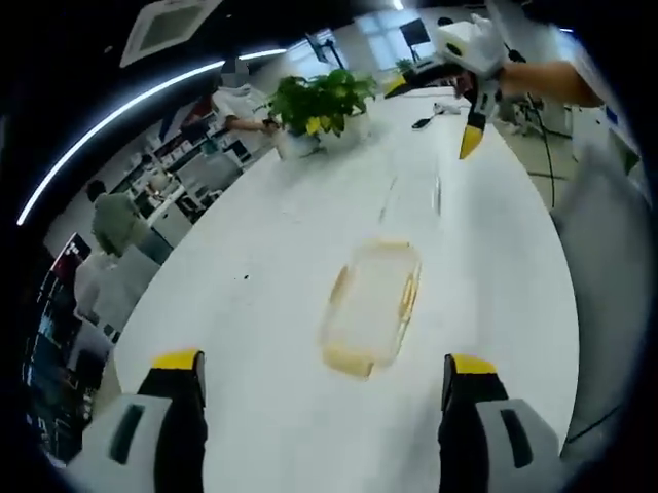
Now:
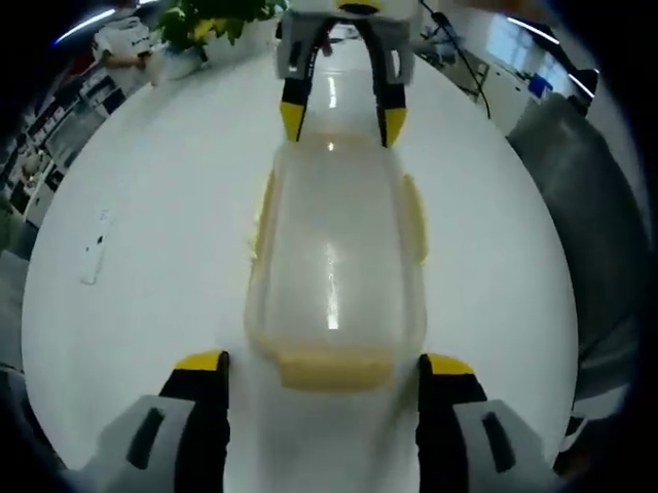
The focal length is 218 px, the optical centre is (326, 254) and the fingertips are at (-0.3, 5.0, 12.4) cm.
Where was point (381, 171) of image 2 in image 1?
[404, 270]
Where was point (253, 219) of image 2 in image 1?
[334, 286]
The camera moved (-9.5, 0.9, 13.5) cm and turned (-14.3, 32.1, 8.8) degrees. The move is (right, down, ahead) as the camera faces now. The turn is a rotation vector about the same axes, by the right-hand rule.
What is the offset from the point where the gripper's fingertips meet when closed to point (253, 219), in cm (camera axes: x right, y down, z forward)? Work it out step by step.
Match in image 1: (334, 286)
Lens distortion: too large to triangulate
Estimated depth: about 15.8 cm
Right of the camera: about -5.5 cm
Down from the camera: about -2.7 cm
Offset = (right, down, depth) - fingertips = (-5.5, -2.7, 15.8) - (-0.3, 5.0, 12.4) = (-5.2, -7.7, 3.4) cm
Is that point where the fingertips would close? no
